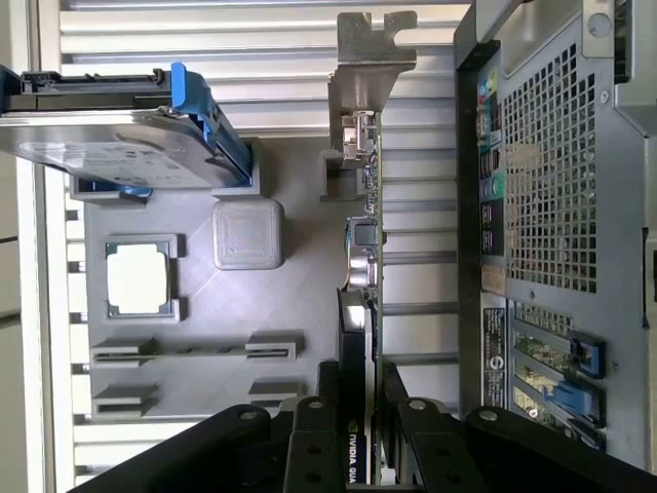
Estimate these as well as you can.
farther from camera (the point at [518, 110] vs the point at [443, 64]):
point at [443, 64]
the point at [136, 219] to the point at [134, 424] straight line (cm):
15.9
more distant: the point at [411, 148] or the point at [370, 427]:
point at [411, 148]
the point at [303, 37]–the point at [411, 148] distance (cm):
11.8
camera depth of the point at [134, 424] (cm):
31.3
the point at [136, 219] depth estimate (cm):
30.1
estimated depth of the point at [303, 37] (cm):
30.7
